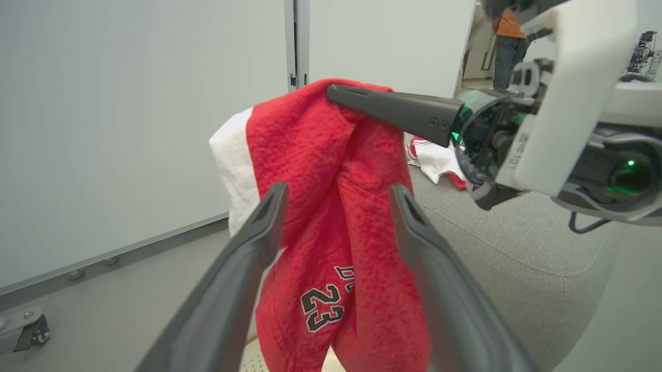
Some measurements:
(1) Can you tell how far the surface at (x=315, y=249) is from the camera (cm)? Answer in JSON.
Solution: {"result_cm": 16.5}
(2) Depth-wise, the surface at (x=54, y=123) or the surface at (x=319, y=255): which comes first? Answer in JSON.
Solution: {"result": "surface at (x=319, y=255)"}
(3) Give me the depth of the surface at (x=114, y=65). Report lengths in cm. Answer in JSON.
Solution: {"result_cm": 52.3}
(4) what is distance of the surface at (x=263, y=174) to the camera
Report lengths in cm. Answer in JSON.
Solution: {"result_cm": 16.0}
